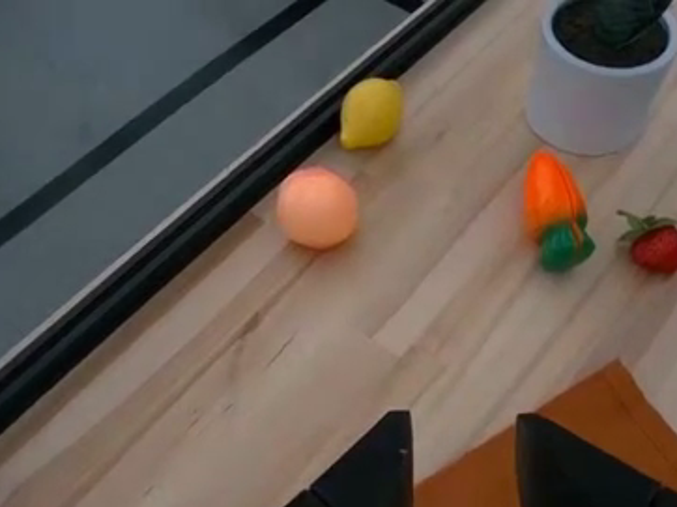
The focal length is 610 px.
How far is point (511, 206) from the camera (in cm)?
43.3
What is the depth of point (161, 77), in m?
1.707
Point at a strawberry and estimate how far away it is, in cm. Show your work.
Pixel: (651, 234)
Opposite edges: (650, 216), (650, 270)
Size in pixels = 270 - 216 = 54 px
Physical size ~ 3.5 cm
Distance from the camera = focal length * physical size / size in pixels = 610 * 3.5 / 54 = 39.5 cm
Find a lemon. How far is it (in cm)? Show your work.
Pixel: (373, 105)
Opposite edges: (371, 79), (371, 146)
Size in pixels = 146 - 79 = 67 px
Physical size ~ 4.7 cm
Distance from the camera = focal length * physical size / size in pixels = 610 * 4.7 / 67 = 42.8 cm
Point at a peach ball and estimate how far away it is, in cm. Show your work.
Pixel: (318, 197)
Opposite edges: (316, 167), (316, 249)
Size in pixels = 249 - 167 = 82 px
Physical size ~ 5.2 cm
Distance from the camera = focal length * physical size / size in pixels = 610 * 5.2 / 82 = 38.7 cm
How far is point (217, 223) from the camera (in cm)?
41.2
